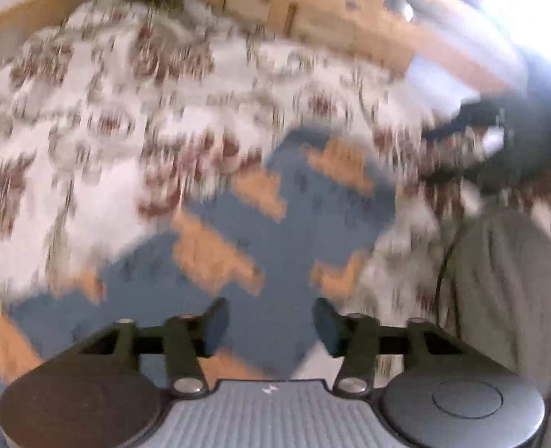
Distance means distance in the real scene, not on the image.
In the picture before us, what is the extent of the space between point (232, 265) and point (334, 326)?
15.3 cm

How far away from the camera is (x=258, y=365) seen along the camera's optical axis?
0.192m

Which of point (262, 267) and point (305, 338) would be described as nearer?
point (305, 338)

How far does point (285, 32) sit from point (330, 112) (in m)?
0.303

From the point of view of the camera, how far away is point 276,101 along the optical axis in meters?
0.365

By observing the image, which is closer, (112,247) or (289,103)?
(112,247)

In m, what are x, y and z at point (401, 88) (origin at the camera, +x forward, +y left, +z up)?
(0.336, -0.179, 0.193)

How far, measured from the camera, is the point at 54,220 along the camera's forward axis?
221 millimetres

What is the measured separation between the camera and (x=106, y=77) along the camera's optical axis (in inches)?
14.46

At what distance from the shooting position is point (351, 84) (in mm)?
345

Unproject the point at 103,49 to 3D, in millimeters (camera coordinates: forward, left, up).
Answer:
(361, 307, 319)

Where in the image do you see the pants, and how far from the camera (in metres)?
(268, 216), 0.272 metres

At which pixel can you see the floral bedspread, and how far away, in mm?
[80, 125], 303 mm

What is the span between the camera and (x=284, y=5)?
0.446 metres

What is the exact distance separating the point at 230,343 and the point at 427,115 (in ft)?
1.171

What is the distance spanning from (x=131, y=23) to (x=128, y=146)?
0.286 metres

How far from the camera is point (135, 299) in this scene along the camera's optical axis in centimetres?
20.0

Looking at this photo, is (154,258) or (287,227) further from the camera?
(287,227)

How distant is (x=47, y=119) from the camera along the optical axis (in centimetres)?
30.6
